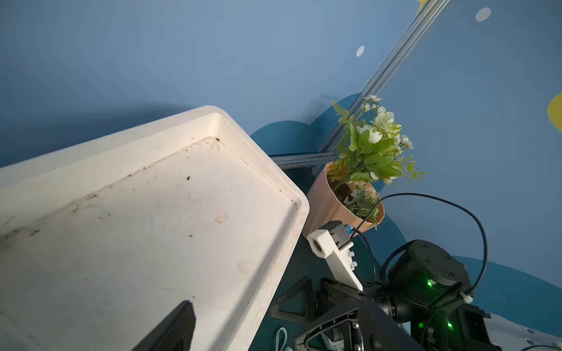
estimated 3D distance, the surface at [450, 334] to the surface at [85, 243]	15 inches
the surface at [382, 329] z distance from camera	3 inches
how much farther the surface at [488, 25] is than the surface at [450, 334]	10 inches
the surface at [318, 37] vs the surface at [85, 243] closest	the surface at [85, 243]
distance from camera to the surface at [344, 65]	21 inches
